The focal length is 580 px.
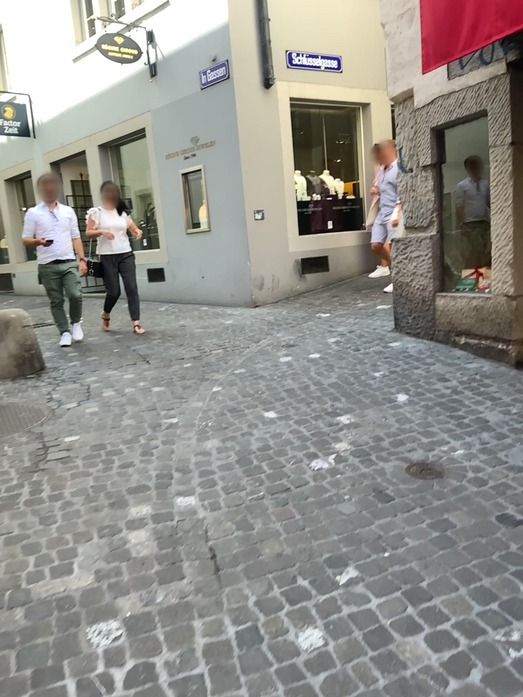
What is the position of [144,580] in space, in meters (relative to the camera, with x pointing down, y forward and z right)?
(0.84, 2.09, -0.42)

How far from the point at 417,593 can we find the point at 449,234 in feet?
11.6

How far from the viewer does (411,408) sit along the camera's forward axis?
3.53 m

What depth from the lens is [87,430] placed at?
11.7ft

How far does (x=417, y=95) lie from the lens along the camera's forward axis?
4.48 metres

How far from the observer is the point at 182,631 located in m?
1.82

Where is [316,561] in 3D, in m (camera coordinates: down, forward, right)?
(0.79, 2.13, 0.20)

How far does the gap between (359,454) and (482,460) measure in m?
0.59

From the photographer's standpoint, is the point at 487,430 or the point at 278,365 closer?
the point at 487,430

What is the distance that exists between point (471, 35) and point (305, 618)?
9.55 ft

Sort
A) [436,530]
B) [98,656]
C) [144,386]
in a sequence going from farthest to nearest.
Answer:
[144,386]
[436,530]
[98,656]

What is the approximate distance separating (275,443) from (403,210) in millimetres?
2565

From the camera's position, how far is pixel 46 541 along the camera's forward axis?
2.34m

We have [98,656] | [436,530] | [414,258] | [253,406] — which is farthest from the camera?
[414,258]

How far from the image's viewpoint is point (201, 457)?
3.08 m

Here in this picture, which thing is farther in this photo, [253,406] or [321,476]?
[253,406]

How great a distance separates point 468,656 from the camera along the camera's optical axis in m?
1.64

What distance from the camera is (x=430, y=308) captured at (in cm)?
477

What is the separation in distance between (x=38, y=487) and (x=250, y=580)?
1300 millimetres

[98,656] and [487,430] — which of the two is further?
[487,430]

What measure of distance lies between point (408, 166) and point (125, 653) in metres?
4.13

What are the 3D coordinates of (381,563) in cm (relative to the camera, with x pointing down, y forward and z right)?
(78, 208, 43)

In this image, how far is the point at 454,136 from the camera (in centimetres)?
448
